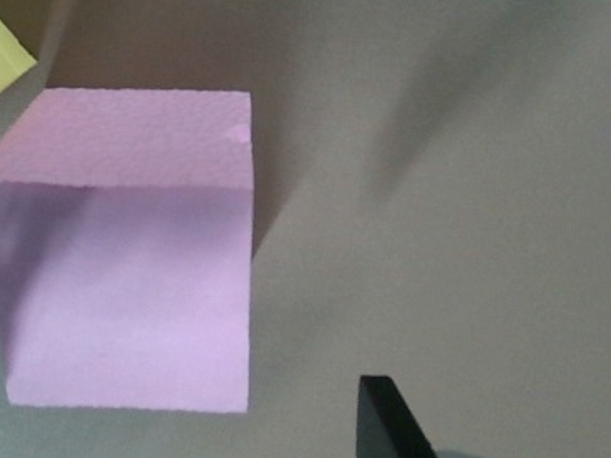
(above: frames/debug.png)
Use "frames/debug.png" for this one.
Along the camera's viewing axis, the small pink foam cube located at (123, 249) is 133 mm out.
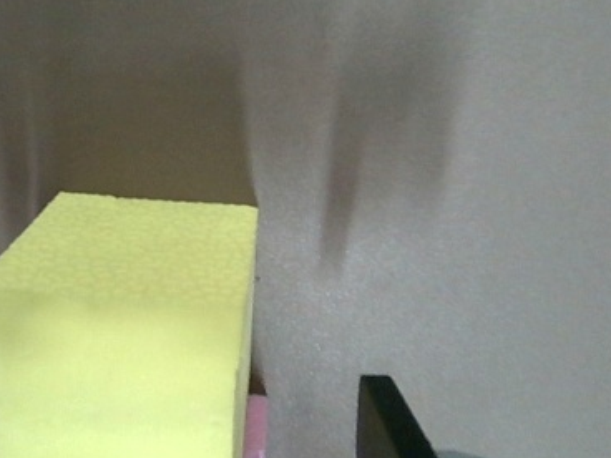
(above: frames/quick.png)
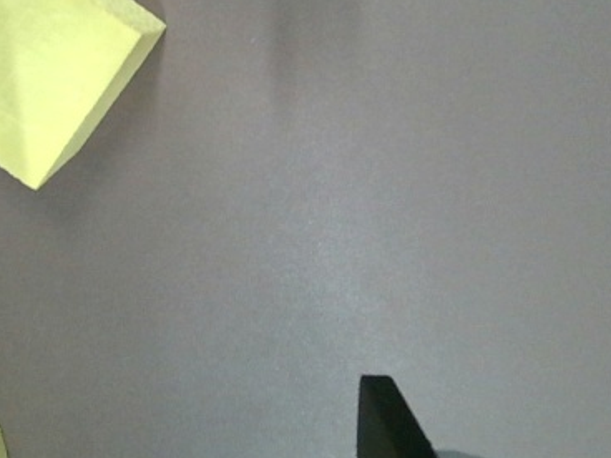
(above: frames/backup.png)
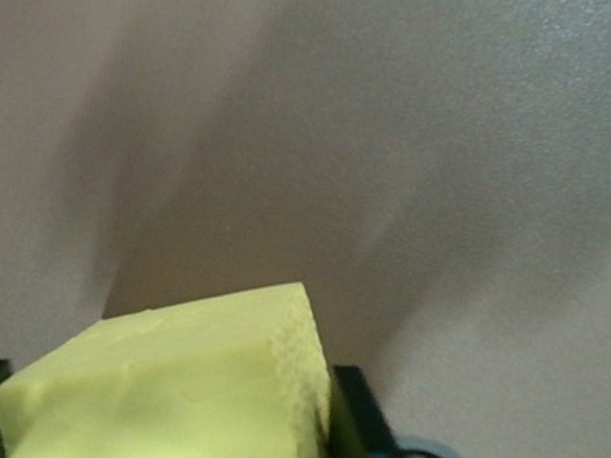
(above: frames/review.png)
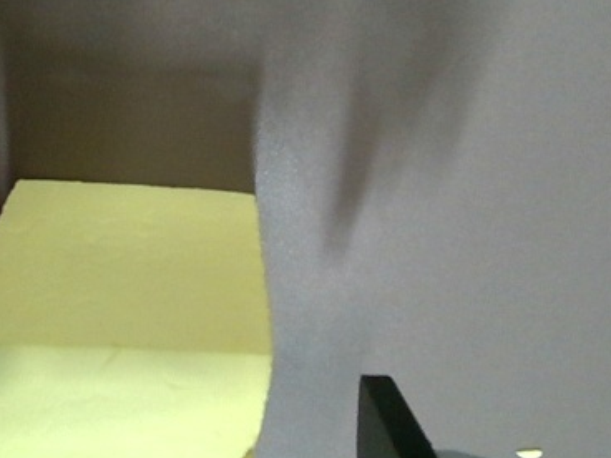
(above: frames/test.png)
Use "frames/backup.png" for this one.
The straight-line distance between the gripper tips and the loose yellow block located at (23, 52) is 115 mm.
